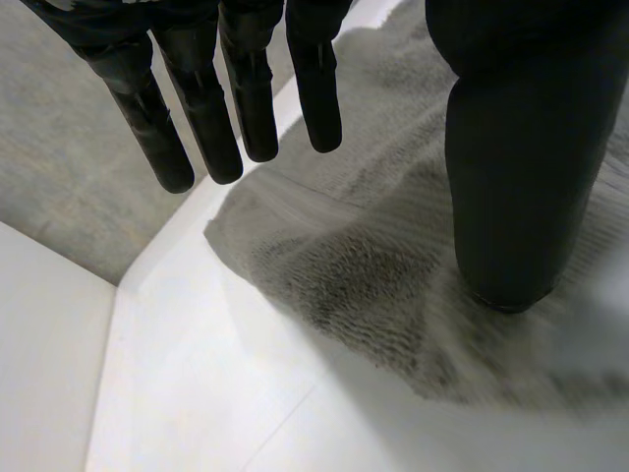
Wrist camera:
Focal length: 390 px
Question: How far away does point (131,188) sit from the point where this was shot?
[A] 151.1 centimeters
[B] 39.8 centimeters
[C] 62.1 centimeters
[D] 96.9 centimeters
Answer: [C] 62.1 centimeters

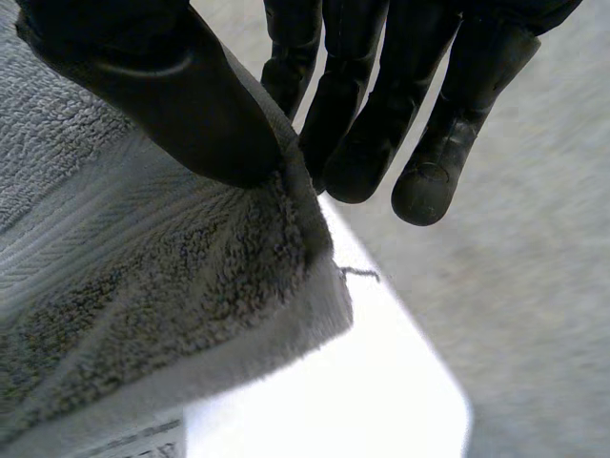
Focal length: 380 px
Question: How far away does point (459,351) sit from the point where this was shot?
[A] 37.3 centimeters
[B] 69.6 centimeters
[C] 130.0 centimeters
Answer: [B] 69.6 centimeters

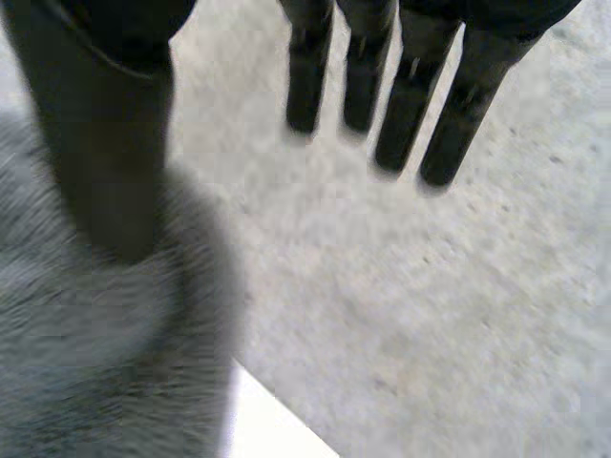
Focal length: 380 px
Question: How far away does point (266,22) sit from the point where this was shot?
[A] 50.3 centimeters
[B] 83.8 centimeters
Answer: [A] 50.3 centimeters

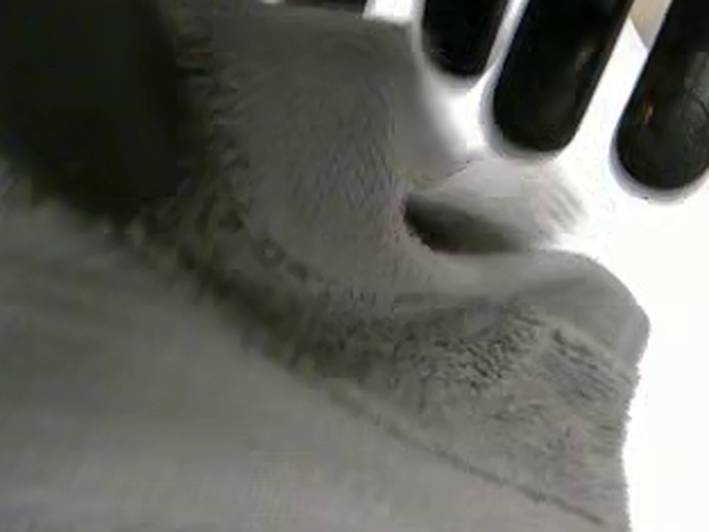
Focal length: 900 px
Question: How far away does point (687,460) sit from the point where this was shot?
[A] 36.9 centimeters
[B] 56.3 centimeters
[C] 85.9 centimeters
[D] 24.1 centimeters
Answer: [A] 36.9 centimeters

